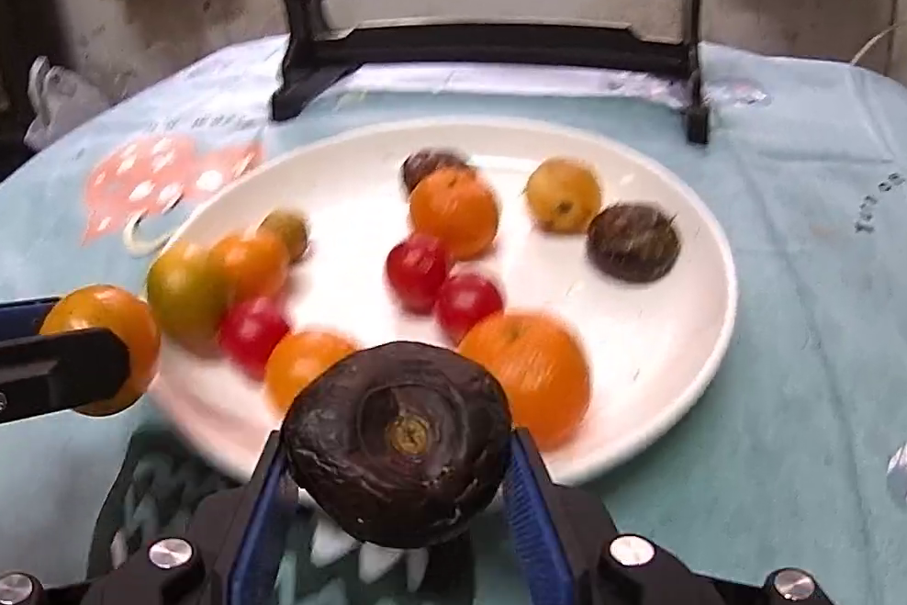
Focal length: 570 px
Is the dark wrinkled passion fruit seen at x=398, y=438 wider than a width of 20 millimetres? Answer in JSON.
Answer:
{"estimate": true}
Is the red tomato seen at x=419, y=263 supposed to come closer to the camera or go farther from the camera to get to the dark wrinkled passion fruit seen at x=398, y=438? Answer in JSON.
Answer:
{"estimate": "closer"}
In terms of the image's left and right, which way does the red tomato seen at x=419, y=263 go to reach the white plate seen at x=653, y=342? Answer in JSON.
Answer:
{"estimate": "right"}
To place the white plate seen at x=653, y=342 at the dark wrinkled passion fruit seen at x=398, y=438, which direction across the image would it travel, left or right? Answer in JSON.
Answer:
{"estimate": "left"}
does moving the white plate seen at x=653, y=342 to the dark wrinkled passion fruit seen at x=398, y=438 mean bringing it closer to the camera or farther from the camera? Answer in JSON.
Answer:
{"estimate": "closer"}
